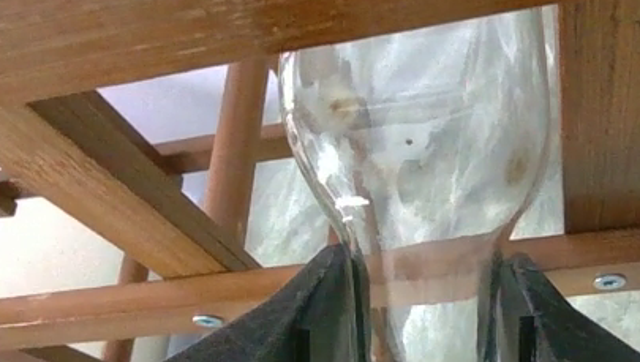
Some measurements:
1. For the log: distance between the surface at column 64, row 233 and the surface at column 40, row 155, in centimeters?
37.3 cm
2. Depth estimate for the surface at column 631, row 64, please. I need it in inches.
3.7 in
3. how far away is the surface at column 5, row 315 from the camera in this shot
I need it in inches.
8.5 in
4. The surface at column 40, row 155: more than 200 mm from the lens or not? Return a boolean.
false
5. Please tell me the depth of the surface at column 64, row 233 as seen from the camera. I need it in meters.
0.492 m
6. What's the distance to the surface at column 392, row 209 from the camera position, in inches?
4.7 in
